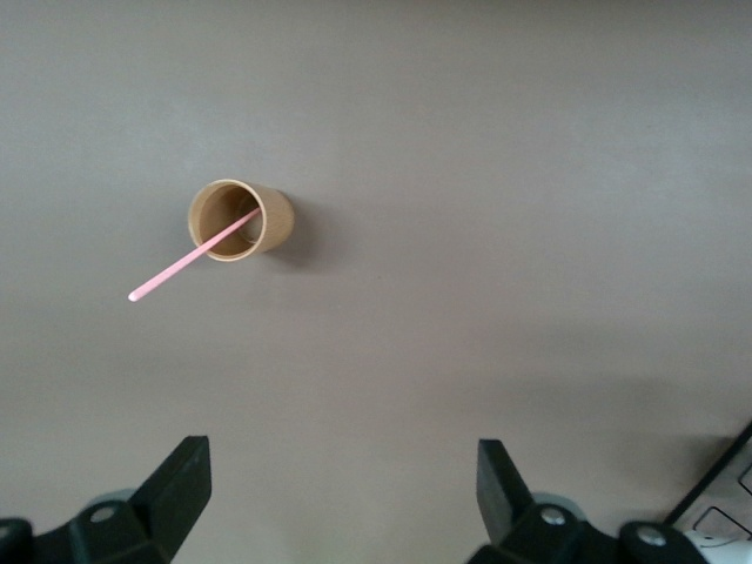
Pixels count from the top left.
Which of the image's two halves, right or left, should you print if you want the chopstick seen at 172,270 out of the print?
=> Right
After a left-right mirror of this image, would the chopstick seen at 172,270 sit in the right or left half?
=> Right
